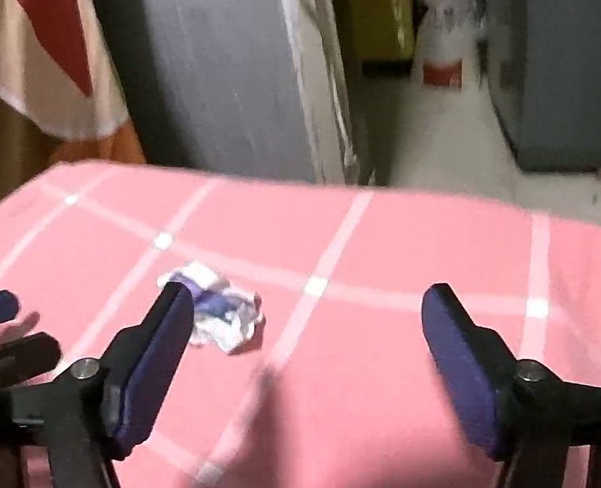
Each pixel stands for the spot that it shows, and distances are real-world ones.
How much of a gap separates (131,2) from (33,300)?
497 mm

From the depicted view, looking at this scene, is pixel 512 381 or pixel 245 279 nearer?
pixel 512 381

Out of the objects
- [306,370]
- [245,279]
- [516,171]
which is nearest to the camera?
[306,370]

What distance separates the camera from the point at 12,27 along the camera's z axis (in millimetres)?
296

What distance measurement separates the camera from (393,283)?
189mm

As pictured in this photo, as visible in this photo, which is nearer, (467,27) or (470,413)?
(470,413)

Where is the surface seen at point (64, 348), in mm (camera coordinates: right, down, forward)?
(-133, 65, 198)

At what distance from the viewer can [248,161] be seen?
2.205ft

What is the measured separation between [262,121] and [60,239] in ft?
1.36

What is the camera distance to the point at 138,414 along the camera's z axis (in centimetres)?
7.5

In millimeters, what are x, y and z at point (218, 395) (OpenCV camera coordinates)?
(-36, 68, 169)

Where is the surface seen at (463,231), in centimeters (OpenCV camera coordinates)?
(8.4, -0.4, 19.7)

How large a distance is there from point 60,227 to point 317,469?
0.24 metres

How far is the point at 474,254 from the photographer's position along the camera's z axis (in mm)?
182

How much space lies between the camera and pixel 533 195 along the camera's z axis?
87.1 cm

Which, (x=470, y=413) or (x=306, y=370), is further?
(x=306, y=370)

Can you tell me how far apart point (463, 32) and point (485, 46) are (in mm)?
106

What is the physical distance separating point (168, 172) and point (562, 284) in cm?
27.6

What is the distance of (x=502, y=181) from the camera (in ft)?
3.04

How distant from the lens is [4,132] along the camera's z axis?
33.1 centimetres

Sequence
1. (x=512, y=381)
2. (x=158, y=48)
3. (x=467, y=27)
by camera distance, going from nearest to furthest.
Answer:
(x=512, y=381)
(x=158, y=48)
(x=467, y=27)

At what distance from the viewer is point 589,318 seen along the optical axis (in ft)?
0.49

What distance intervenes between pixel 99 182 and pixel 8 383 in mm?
205
